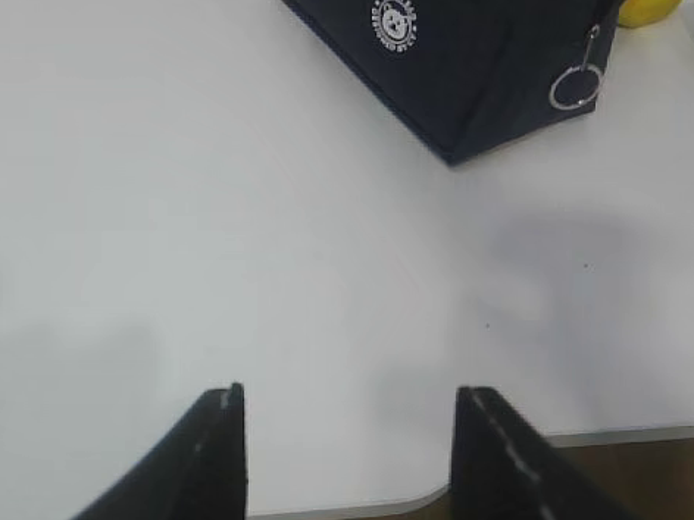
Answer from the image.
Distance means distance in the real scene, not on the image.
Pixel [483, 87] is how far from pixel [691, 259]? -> Around 144 mm.
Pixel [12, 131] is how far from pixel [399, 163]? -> Around 219 mm.
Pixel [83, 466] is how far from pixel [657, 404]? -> Around 254 mm.
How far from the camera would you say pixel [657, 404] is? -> Looks like 336 mm.
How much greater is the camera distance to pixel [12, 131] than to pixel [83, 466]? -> The gap is 107 mm.
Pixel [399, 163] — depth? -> 414 mm from the camera.
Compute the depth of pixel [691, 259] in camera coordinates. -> The camera is 388 mm from pixel [691, 259].
